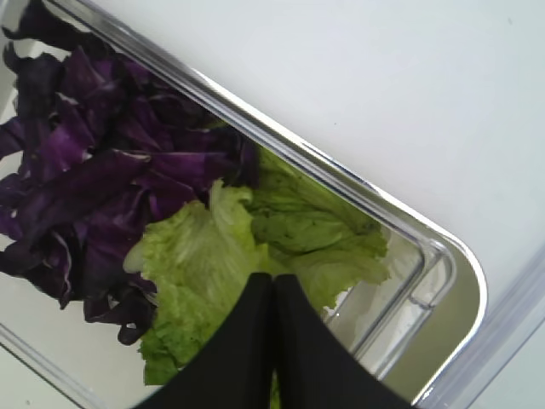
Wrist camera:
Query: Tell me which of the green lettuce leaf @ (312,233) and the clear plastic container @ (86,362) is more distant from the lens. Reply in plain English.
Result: The clear plastic container is farther.
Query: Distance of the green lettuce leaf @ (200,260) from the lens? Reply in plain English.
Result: 6.7 inches, roughly.
